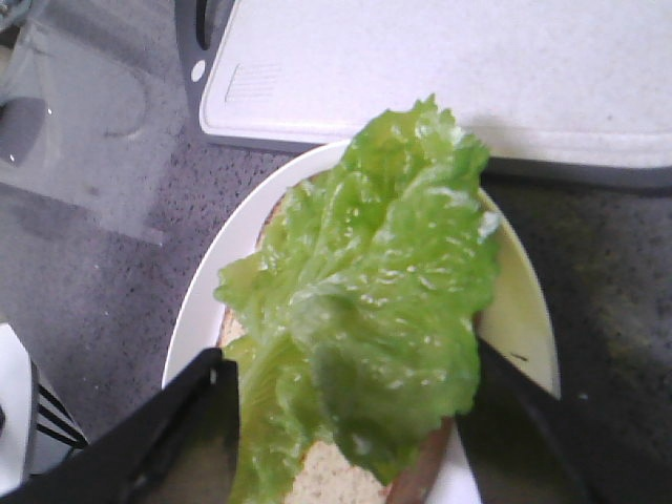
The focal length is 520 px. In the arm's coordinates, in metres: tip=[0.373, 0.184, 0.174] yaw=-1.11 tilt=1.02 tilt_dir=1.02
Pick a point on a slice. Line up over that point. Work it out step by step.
Slice: pixel (327, 478)
Going straight down, the gripper lands at: (345, 381)
Offset right in the image ~ -0.045 m
Offset up in the image ~ -0.018 m
Image right, in the arm's axes = (cos(yaw), sin(yaw)) = (cos(-1.11), sin(-1.11)) = (0.445, -0.896)
Image up, in the arm's axes = (-sin(yaw), cos(yaw)) = (0.896, 0.445)
Move = offset right * image right + offset up * image up = -0.045 * (0.445, -0.896) + (-0.018) * (0.896, 0.445) = (-0.036, 0.032) m
Goal = tip + move = (0.373, 0.184) + (-0.036, 0.032) = (0.337, 0.216) m
Length of the move = sqrt((-0.036)**2 + 0.032**2) = 0.048 m
Lined up before moving (within 0.02 m)? 0.048 >= 0.02, so no
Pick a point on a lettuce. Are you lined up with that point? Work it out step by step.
Lettuce: pixel (378, 285)
Going straight down, the gripper lands at: (345, 381)
Offset right in the image ~ 0.008 m
Offset up in the image ~ 0.021 m
Image right, in the arm's axes = (cos(yaw), sin(yaw)) = (cos(-1.11), sin(-1.11)) = (0.445, -0.896)
Image up, in the arm's axes = (-sin(yaw), cos(yaw)) = (0.896, 0.445)
Move = offset right * image right + offset up * image up = 0.008 * (0.445, -0.896) + 0.021 * (0.896, 0.445) = (0.022, 0.002) m
Goal = tip + move = (0.373, 0.184) + (0.022, 0.002) = (0.395, 0.186) m
Length of the move = sqrt(0.022**2 + 0.002**2) = 0.022 m
Lined up (within 0.02 m)? 0.022 >= 0.02, so no
